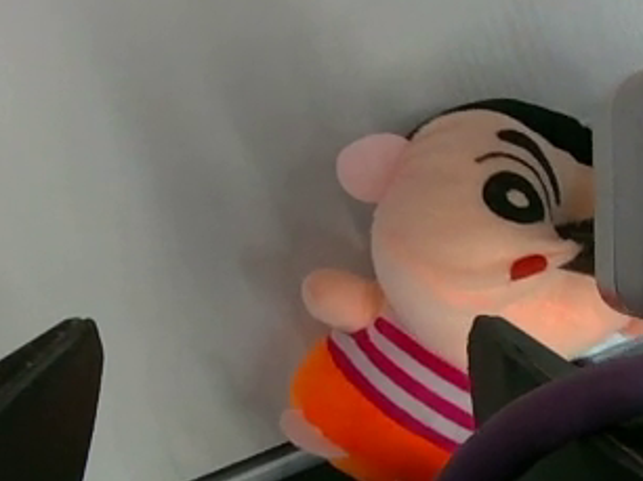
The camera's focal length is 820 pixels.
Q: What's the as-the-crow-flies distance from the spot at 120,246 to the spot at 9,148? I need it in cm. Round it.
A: Approx. 7 cm.
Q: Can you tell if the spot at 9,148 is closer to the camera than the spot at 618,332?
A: No.
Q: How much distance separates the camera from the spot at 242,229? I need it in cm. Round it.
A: Approx. 37 cm.
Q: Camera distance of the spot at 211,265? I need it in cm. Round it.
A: Approx. 37 cm.
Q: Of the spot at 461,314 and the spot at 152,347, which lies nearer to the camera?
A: The spot at 461,314.
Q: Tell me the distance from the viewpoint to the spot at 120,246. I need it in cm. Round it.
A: Approx. 37 cm.
